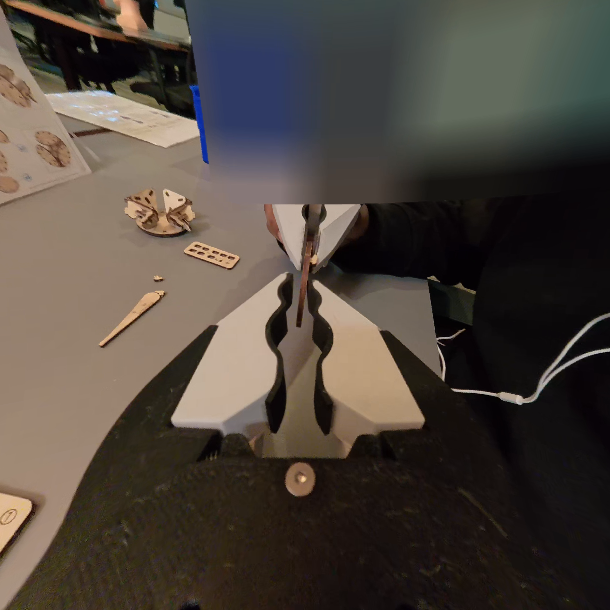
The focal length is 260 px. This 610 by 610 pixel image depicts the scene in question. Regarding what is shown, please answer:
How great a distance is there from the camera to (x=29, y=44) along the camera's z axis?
2971 millimetres

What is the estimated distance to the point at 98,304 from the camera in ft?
0.67

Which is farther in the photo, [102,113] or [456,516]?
[102,113]

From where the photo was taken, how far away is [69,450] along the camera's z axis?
0.14m

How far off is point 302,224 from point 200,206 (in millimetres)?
255

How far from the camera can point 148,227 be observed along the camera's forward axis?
10.80 inches

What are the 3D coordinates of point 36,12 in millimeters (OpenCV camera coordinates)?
(-1503, -1636, 1432)

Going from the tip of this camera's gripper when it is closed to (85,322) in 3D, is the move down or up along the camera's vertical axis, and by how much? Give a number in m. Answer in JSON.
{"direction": "down", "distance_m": 0.027}

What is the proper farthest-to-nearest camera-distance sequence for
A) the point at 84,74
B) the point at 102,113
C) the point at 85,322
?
the point at 84,74
the point at 102,113
the point at 85,322

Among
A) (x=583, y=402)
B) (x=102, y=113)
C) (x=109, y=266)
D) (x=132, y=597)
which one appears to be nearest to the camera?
(x=132, y=597)

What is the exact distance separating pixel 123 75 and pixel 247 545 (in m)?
2.95

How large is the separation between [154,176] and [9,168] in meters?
0.15

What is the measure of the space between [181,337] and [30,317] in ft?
0.34

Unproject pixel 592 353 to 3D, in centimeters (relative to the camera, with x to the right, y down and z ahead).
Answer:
(16.6, 2.8, 14.8)

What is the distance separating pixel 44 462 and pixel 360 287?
283 millimetres

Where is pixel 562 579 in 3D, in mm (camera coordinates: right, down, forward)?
(130, 139, 129)

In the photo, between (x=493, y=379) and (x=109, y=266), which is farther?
(x=109, y=266)

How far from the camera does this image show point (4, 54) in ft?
0.84

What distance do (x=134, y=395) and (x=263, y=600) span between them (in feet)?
0.54

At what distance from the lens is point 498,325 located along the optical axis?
220 millimetres

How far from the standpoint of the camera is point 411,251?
1.024ft

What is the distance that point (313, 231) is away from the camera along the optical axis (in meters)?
0.15

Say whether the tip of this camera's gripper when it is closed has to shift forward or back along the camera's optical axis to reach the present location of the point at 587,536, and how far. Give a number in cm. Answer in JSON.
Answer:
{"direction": "back", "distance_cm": 2.4}

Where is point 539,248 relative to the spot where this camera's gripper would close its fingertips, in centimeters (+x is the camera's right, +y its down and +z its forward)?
(18.6, -3.0, 5.0)

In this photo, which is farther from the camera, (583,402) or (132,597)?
(583,402)

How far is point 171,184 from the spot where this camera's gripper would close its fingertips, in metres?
0.33

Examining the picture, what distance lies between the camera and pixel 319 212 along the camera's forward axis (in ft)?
0.52
